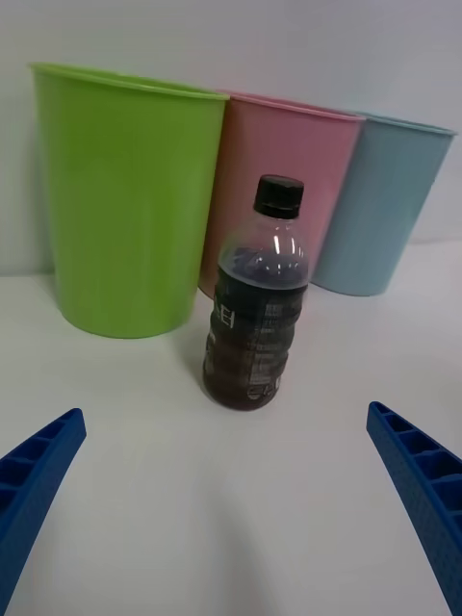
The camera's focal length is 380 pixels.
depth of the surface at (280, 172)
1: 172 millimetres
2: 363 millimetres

2

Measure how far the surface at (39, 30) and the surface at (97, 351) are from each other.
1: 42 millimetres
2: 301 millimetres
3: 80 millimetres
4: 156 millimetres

2

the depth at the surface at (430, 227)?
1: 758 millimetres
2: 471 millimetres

1

